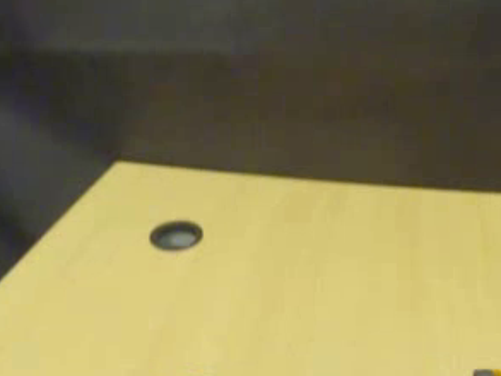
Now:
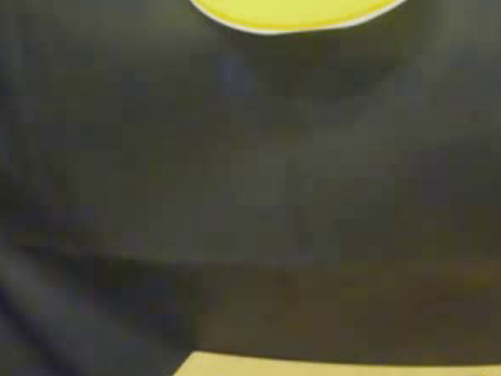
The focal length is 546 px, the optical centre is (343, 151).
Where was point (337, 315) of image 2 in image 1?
[268, 118]
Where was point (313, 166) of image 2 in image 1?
out of view
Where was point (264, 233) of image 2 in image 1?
[200, 25]
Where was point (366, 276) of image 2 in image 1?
[303, 75]
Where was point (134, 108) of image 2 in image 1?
out of view
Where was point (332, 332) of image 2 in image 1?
[261, 138]
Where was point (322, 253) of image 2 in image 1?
[259, 49]
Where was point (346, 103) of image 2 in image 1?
out of view
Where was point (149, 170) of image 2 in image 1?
out of view
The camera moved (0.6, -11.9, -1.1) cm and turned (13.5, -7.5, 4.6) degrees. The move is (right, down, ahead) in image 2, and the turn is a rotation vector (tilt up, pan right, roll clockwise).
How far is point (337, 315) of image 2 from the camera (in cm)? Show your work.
In image 1: (268, 118)
Lens distortion: too large to triangulate
Depth ≈ 65.1 cm
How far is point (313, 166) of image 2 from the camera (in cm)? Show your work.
In image 1: out of view, so can't triangulate
Depth ≈ 62.2 cm
